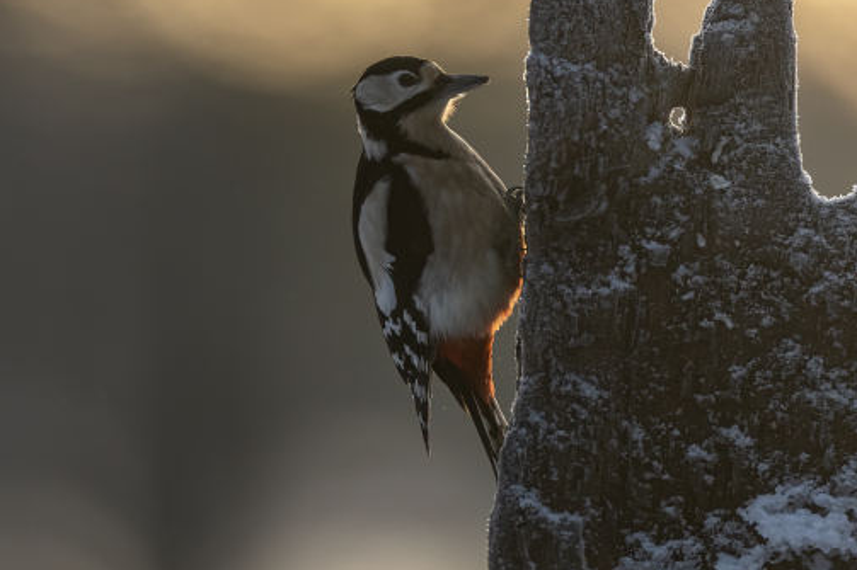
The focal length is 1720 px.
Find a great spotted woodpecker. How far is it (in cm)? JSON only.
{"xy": [435, 239], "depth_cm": 84.9}
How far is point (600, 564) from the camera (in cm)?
60.4
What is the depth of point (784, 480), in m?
0.601
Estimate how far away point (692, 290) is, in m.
0.610
